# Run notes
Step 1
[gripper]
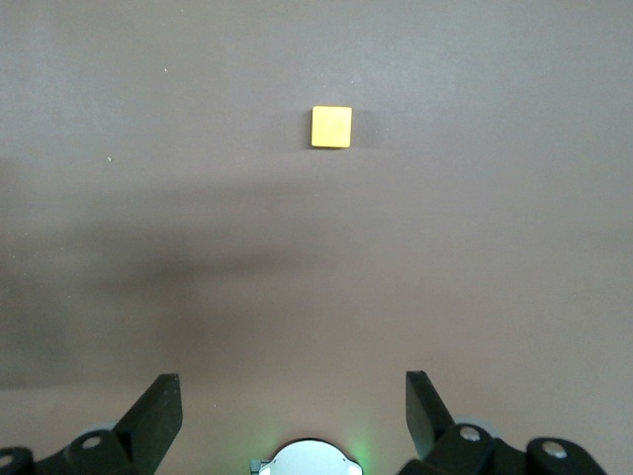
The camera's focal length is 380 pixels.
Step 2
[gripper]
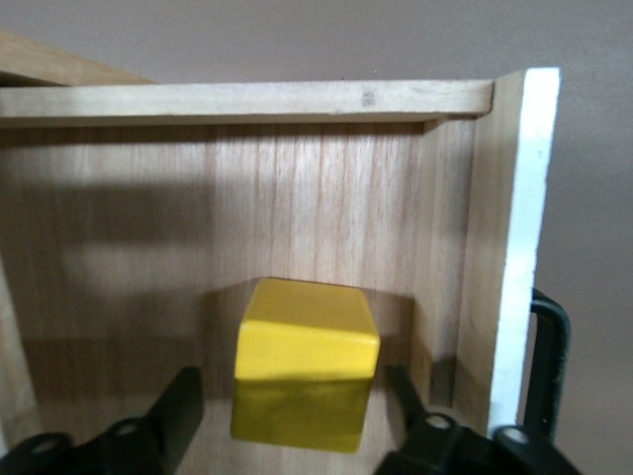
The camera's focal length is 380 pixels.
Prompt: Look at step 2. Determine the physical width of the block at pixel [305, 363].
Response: Around 2.0 inches.

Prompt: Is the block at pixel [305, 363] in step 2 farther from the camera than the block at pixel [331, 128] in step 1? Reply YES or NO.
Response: NO.

